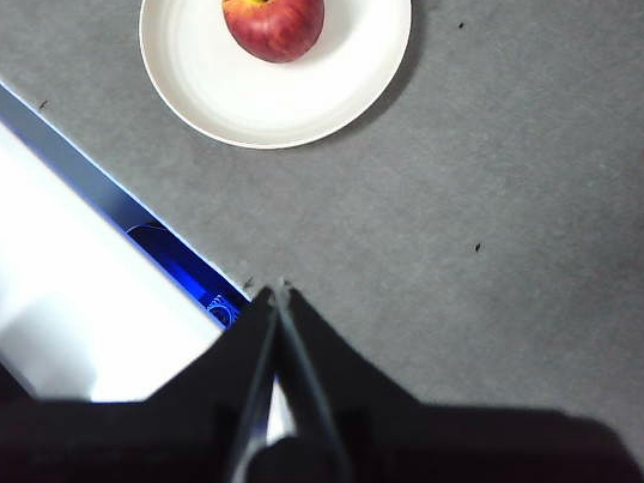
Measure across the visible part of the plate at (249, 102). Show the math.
Physical size ≈ 20.2 cm
Opposite edges: (139, 28), (409, 28)
Size in pixels = 409 − 139 = 270 px
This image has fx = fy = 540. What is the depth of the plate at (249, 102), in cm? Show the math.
Depth = focal length × physical size / size in pixels = 540 × 20.2 / 270 = 40.4 cm
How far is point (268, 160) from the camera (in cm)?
40.3
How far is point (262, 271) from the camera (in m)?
0.387
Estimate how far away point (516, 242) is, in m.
0.370
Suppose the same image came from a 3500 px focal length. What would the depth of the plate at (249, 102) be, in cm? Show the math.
Depth = focal length × physical size / size in pixels = 3500 × 20.2 / 270 = 261.9 cm
